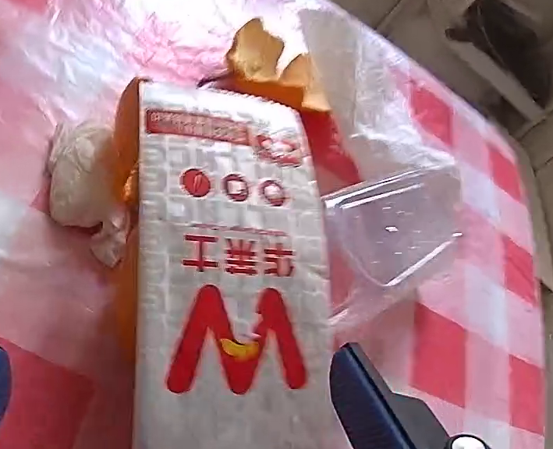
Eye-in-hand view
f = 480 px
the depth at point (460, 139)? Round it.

0.43 m.

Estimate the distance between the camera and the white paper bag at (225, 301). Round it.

0.15 m.

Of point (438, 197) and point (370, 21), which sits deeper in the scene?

Point (370, 21).

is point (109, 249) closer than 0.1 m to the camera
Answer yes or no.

No.

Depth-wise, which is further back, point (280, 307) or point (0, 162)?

Point (0, 162).

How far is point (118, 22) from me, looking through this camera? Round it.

0.27 m.

